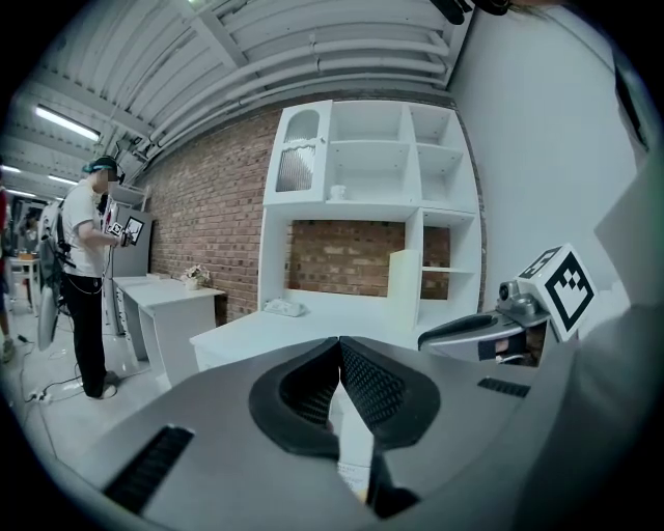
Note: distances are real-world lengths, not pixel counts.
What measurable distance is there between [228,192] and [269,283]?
943 millimetres

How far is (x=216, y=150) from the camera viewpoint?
1.141 m

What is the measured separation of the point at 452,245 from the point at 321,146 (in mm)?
846

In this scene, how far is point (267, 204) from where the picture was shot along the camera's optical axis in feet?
2.219

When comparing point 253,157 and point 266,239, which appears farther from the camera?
point 253,157

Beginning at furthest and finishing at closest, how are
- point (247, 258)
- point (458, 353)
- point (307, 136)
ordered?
point (247, 258)
point (307, 136)
point (458, 353)

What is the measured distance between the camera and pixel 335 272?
941 mm

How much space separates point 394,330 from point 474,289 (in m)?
0.399

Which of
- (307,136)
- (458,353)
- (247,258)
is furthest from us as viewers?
(247,258)

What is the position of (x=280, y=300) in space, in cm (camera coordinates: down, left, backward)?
(17.0, 24.8, -70.0)

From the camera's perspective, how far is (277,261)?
2.725 feet

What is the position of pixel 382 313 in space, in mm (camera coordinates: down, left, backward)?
(257, -248, -765)

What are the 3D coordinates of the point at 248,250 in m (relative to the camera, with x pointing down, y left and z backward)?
(-0.097, 0.613, -1.045)

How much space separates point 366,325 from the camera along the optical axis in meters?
0.621

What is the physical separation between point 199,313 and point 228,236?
600 mm

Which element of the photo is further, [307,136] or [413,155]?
[307,136]

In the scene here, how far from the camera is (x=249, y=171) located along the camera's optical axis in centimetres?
106.2

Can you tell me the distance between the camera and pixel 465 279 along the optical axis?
24.02 inches

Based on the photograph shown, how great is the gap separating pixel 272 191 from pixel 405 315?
798 millimetres

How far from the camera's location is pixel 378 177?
840 millimetres

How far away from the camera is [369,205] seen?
63.9 cm

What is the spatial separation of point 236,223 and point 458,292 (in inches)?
59.06
